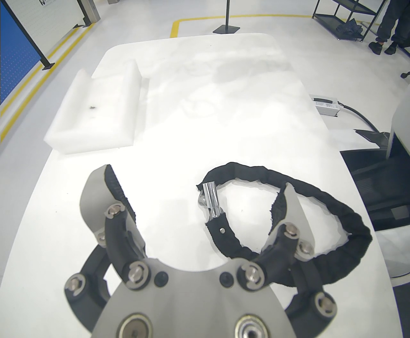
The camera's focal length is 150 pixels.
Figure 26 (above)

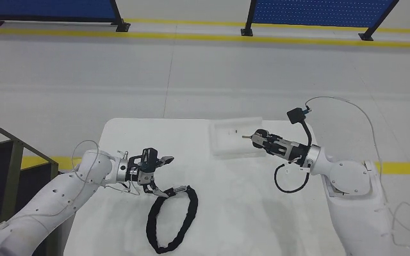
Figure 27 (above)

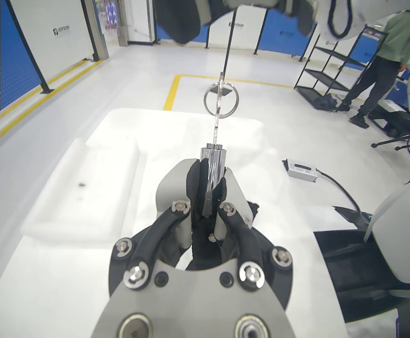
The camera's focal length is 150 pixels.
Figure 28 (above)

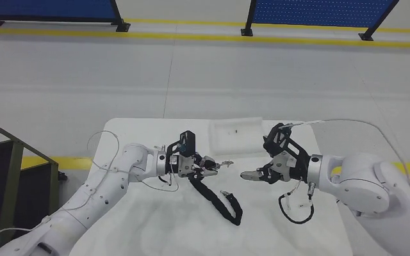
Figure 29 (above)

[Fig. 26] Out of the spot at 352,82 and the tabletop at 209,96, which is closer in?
tabletop at 209,96
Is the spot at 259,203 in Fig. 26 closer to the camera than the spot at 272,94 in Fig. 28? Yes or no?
Yes
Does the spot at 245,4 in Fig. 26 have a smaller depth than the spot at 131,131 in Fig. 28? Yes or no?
No
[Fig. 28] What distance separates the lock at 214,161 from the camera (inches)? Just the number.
4
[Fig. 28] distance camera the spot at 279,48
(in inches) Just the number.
167
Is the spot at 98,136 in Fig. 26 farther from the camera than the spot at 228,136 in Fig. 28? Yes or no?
No
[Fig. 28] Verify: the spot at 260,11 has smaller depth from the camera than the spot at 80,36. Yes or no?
No
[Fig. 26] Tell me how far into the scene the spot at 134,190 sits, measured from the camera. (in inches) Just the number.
10
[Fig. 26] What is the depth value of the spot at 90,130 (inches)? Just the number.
11
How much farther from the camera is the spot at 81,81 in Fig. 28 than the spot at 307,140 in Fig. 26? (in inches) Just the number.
77
